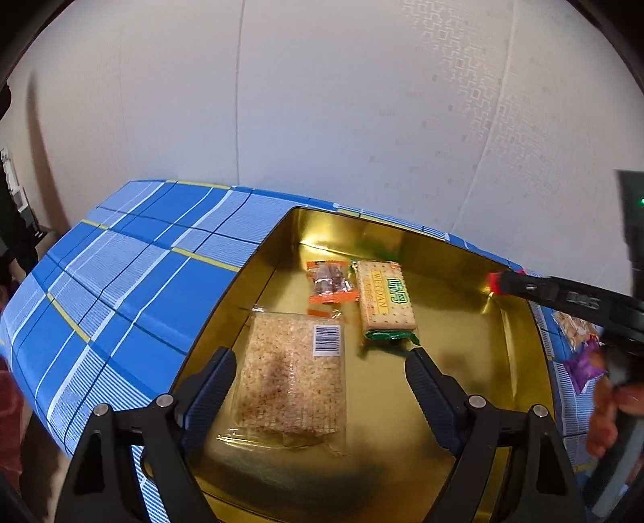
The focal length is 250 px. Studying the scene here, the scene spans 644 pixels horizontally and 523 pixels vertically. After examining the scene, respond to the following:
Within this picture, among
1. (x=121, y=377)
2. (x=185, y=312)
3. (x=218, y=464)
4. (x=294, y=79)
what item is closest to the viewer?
(x=218, y=464)

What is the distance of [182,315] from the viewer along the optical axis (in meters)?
0.206

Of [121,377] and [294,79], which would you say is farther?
[294,79]

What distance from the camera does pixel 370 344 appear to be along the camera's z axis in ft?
0.688

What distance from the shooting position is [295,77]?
0.265 metres

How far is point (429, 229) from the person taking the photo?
0.336m

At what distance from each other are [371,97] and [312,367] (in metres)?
0.338

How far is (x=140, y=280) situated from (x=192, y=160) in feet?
0.952

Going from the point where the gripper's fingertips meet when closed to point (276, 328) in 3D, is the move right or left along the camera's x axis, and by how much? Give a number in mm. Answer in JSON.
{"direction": "left", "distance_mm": 33}

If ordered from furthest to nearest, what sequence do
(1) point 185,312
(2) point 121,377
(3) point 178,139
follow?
(3) point 178,139 > (1) point 185,312 > (2) point 121,377

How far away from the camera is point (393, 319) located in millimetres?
205

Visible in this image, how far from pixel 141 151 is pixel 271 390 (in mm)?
574

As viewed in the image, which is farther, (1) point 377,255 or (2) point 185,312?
(1) point 377,255

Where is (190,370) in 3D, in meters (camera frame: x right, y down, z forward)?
(-0.079, 0.055, 0.129)

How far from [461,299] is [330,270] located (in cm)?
16.1

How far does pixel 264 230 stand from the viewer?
0.308 meters

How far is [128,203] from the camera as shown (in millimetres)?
346

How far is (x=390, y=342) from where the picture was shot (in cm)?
21.2

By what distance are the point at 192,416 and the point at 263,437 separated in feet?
0.280

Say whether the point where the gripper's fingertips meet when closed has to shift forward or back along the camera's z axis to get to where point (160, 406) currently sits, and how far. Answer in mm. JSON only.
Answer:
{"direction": "back", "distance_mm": 68}

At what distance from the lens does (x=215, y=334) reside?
0.520ft

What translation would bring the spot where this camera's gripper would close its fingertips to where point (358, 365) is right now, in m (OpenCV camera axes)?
(0.032, 0.036, 0.064)

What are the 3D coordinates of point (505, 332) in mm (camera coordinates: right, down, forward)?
(208, 58, 216)

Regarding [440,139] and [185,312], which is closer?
[185,312]

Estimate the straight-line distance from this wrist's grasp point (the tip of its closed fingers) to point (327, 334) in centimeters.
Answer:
5.0

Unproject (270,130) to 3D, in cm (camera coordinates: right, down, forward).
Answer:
(-7.9, -23.7, 33.4)

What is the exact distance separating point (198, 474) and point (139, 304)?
17.6cm
